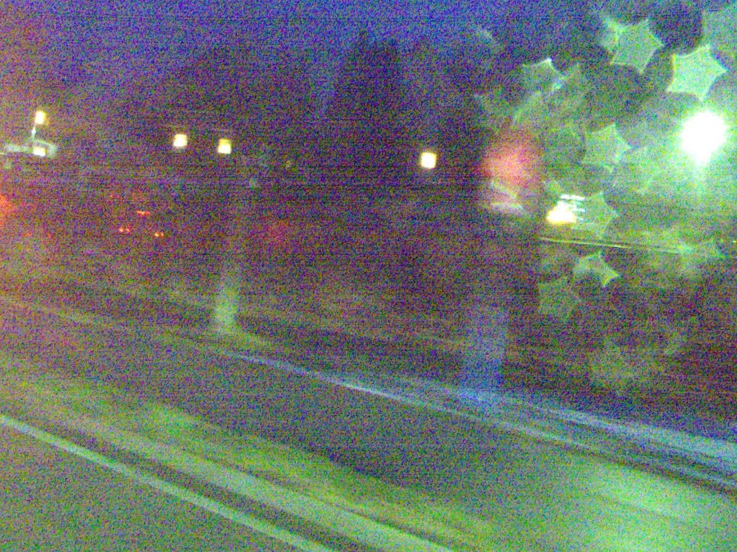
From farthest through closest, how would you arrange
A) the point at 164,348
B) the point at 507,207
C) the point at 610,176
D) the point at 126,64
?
the point at 610,176
the point at 126,64
the point at 164,348
the point at 507,207

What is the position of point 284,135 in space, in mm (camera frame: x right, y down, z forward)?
(-1439, -2304, 11550)

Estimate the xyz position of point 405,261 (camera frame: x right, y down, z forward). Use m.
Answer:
(0.91, -0.35, 16.75)

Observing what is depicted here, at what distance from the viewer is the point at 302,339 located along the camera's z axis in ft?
45.6

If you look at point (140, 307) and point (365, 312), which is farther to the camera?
point (365, 312)

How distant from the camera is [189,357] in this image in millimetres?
8389

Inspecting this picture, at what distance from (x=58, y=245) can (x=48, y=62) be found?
7.28 meters

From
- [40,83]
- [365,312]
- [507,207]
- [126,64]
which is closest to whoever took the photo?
[507,207]

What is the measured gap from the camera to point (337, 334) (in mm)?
16466

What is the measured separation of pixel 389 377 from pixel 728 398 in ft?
28.0

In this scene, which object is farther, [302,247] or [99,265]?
[99,265]

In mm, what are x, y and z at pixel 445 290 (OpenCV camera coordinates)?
(1817, 341, 16357)

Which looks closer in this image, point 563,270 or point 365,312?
point 563,270

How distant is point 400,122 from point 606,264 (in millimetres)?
25453

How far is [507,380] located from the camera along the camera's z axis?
1272cm

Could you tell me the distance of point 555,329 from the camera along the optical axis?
15531 mm

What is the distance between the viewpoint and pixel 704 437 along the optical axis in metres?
9.34

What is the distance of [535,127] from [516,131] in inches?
8.7

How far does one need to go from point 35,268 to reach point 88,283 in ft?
6.12

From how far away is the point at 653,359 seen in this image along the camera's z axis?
1494 centimetres

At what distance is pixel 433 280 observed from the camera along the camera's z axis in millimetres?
16456

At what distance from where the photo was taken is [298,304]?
17254 mm

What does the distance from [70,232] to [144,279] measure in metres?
2.94
